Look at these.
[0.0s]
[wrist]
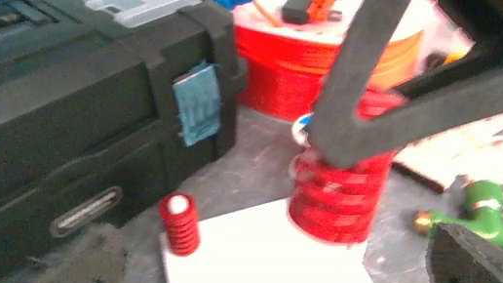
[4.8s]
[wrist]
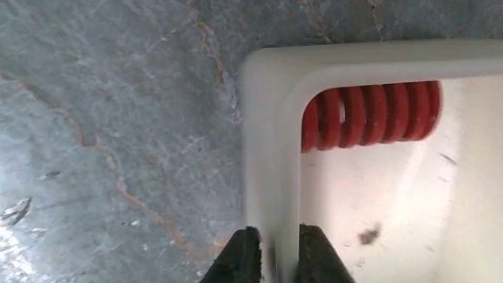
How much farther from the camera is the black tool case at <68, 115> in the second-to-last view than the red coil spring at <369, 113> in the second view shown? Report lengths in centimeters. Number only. 14.1
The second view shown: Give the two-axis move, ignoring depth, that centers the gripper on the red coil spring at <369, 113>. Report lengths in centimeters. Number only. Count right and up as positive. [+2.9, +2.2]
